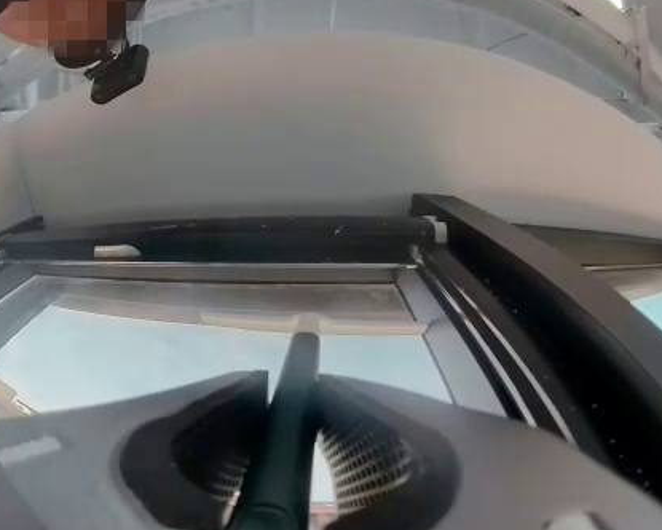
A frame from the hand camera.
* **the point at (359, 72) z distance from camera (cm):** 28.9
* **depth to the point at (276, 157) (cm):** 33.7
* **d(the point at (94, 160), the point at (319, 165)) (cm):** 41.8
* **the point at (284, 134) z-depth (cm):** 32.3
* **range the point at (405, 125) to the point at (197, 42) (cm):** 33.5
